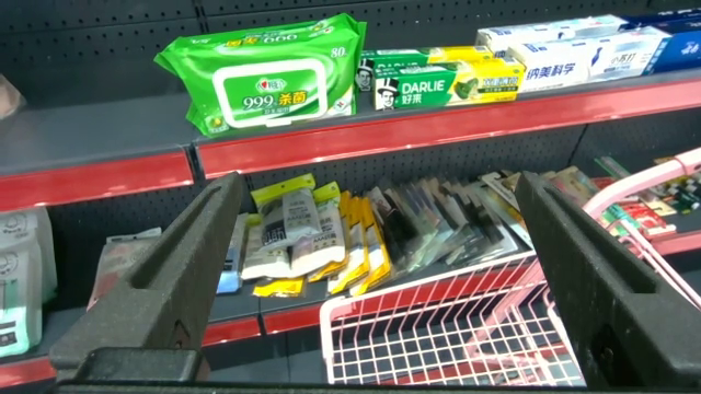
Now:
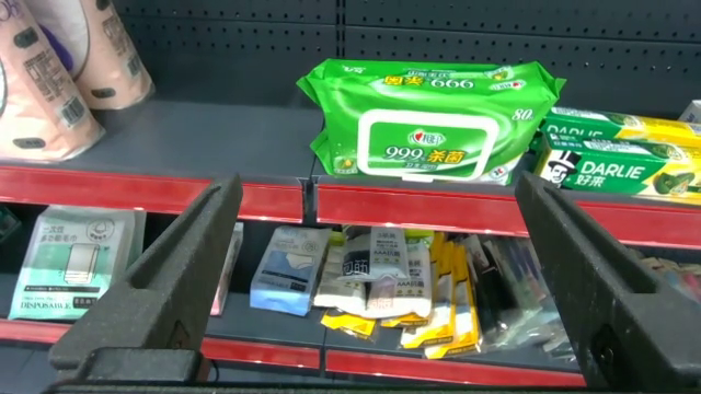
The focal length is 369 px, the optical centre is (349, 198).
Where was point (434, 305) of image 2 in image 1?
[348, 250]
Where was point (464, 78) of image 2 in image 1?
[290, 33]
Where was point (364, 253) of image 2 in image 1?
[278, 222]
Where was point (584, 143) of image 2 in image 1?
[400, 71]
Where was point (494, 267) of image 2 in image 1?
[395, 208]
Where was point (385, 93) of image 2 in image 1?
[225, 53]
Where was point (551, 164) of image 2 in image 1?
[380, 91]
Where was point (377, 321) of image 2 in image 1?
[304, 278]
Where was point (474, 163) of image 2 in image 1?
[317, 99]
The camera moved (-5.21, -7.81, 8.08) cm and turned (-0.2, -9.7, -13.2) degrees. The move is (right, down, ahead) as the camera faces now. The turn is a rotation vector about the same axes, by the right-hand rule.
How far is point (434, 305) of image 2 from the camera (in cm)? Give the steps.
Match in image 1: (348, 250)
Lens distortion: small
Corrected for the turn = (348, 250) rotated by (0.2, 9.7, 13.2) degrees = (399, 255)
Disparity in y = 255 - 305 = -50 px
Pixels from centre = 255 - 198 = 57 px
Depth = (focal length · move down - pixels from centre · move ahead) / disparity = (369 · (-7.81) - 57 · 8.08) / (-50) = (-2881.89 - 460.56) / (-50) = -3342.45 / (-50) = 66.8 cm
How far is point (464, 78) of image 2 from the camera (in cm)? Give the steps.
Match in image 1: (290, 33)
Lens distortion: small
Corrected for the turn = (290, 33) rotated by (0.2, 9.7, 13.2) degrees = (392, 30)
Disparity in x = 392 - 464 = -72 px
Pixels from centre = 392 - 349 = 43 px
Depth = (focal length · move right - pixels from centre · move ahead) / disparity = (369 · (-5.21) - 43 · 8.08) / (-72) = (-1922.49 - 347.44) / (-72) = -2269.93 / (-72) = 31.5 cm
